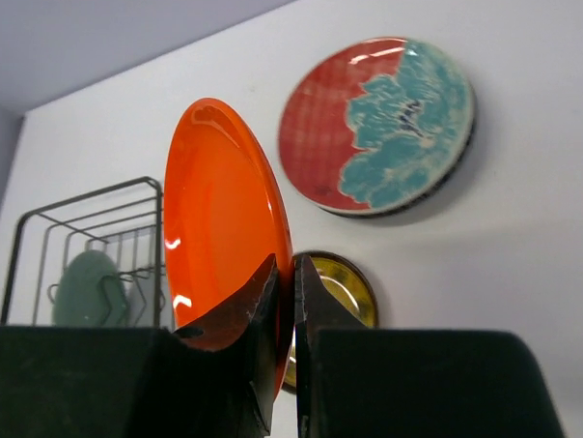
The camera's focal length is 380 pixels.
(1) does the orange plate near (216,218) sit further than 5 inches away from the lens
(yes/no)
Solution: yes
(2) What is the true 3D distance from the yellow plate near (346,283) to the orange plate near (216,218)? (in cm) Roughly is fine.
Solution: Straight-line distance, the yellow plate near (346,283) to the orange plate near (216,218): 22 centimeters.
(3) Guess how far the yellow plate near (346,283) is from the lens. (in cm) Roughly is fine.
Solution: The yellow plate near (346,283) appears at a camera distance of 40 centimeters.
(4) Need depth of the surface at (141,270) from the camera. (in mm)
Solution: From where the picture was taken, the surface at (141,270) is about 539 millimeters away.
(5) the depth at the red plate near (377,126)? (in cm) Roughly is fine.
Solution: The distance between the lens and the red plate near (377,126) is 41 centimeters.
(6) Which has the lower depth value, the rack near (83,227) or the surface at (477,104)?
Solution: Comparing the rack near (83,227) and the surface at (477,104), the smaller distance from the camera belongs to the surface at (477,104).
